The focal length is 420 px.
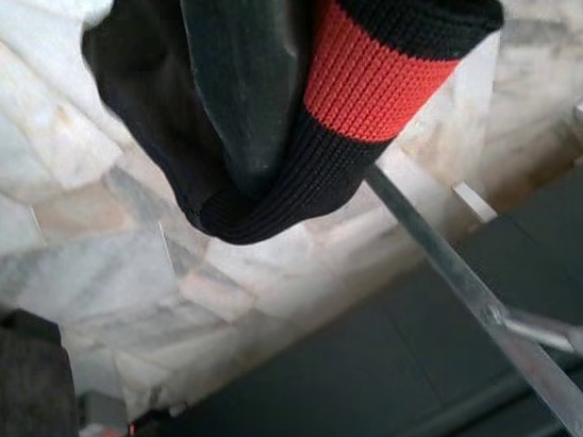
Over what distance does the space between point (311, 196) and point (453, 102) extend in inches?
42.07

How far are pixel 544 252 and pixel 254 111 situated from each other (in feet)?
3.414

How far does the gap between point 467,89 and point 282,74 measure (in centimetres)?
108.7

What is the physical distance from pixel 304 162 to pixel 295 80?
1.3 cm

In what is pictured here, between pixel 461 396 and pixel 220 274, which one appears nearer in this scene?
pixel 461 396

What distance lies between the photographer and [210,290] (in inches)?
46.67

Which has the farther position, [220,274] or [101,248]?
[220,274]

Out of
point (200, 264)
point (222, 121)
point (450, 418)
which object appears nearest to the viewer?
point (222, 121)

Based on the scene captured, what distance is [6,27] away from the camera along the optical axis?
2.092 feet

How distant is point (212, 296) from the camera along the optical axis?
120.3 cm

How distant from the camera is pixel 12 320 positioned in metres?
0.975

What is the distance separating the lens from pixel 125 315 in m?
1.138

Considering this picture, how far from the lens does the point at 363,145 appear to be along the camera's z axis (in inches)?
2.72

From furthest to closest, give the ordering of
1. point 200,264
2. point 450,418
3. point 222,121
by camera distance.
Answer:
1. point 200,264
2. point 450,418
3. point 222,121

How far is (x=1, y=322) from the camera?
39.22 inches

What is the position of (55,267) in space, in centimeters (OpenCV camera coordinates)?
(-54.1, 11.2, 96.0)

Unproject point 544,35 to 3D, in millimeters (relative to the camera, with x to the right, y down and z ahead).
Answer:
(576, -417, 998)

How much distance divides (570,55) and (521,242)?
48.7 centimetres

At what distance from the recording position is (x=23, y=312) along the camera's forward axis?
1.008 meters

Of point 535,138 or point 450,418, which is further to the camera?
point 535,138

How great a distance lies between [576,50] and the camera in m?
1.059

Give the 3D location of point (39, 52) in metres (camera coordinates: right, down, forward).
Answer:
(-0.403, -0.266, 0.675)

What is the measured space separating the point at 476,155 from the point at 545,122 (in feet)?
0.689
